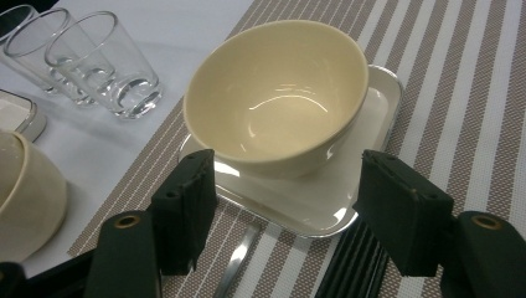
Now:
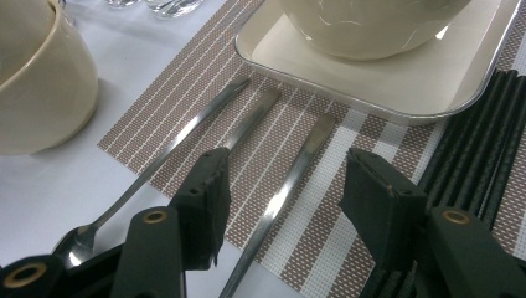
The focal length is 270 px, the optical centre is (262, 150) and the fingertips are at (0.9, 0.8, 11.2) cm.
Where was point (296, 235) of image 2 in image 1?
out of view
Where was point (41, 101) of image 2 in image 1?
[13, 232]
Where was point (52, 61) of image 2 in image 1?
[22, 198]
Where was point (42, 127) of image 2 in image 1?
[15, 250]
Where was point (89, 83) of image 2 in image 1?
[58, 200]
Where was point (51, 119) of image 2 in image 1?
[23, 242]
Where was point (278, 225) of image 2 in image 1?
out of view
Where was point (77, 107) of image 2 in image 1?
[46, 224]
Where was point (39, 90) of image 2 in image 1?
[11, 225]
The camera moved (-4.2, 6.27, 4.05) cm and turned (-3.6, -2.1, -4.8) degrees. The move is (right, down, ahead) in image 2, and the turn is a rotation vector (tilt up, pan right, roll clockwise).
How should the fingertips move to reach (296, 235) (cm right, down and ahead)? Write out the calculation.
Match in image 1: out of view, so can't triangulate
Estimated depth ≈ 13.6 cm
Right of the camera = (x − centre x) × depth ÷ focal length = (296 − 262) × 13.6 ÷ 270 = 1.7 cm
Down from the camera = (y − centre y) × depth ÷ focal length = (235 − 150) × 13.6 ÷ 270 = 4.3 cm
From the fingertips = (right, down, depth) − fingertips = (1.7, 4.3, 13.6) − (0.9, 0.8, 11.2) = (0.8, 3.5, 2.4) cm
Would the fingertips close on that exact spot? no
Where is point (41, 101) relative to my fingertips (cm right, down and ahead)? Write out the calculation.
Match in image 1: (13, 232)
Lens distortion: small
Without the rotation = (13, 232) rotated by (3.6, 2.1, 4.8) degrees = (29, 192)
Disparity in y = 192 − 101 = 91 px
Pixels from centre = 192 − 150 = 42 px
Depth = (focal length × move down − pixels from centre × move ahead) ÷ disparity = (270 × 6.27 − 42 × 4.05) ÷ 91 = (1692.9 − 170.1) ÷ 91 = 1522.8 ÷ 91 = 16.7 cm
Right of the camera = (x − centre x) × depth ÷ focal length = (41 − 262) × 16.7 ÷ 270 = -13.7 cm
Down from the camera = (y − centre y) × depth ÷ focal length = (101 − 150) × 16.7 ÷ 270 = -3.0 cm
From the fingertips = (right, down, depth) − fingertips = (-13.7, -3.0, 16.7) − (0.9, 0.8, 11.2) = (-14.6, -3.8, 5.5) cm
Would the fingertips close on that exact spot? no
